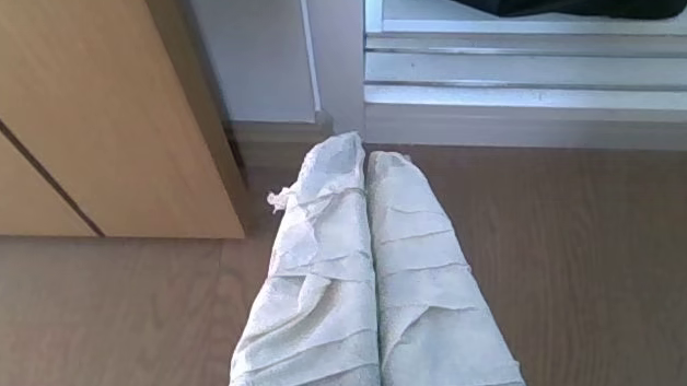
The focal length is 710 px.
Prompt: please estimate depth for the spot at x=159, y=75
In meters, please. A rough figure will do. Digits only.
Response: 0.47

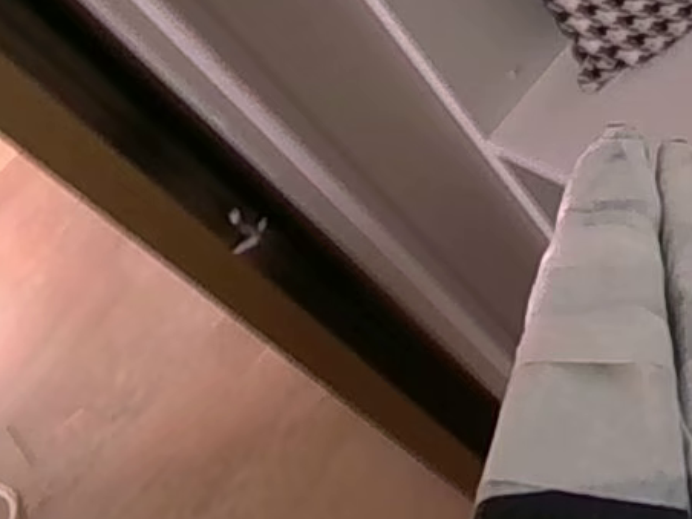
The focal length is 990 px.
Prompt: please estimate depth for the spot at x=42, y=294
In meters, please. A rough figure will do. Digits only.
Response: 2.12

